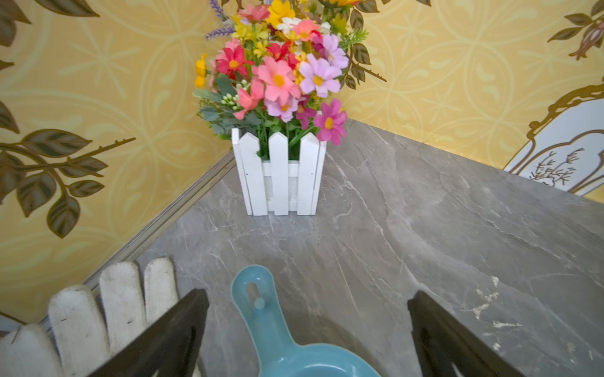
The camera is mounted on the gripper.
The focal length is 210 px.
Q: Exercise: find the lateral displacement from the fingertips to the light blue dustpan.
A: 1.3 centimeters to the left.
Q: Sideways, where's the white fence compared to the fingertips?
A: 2.5 centimeters to the left.
Q: Please estimate how far the white fence lies ahead of the gripper tips along its pointing axis.
A: 14.8 centimeters.
Q: in my own camera frame should I move up or down so I'm pointing straight at the light blue dustpan
A: Down.
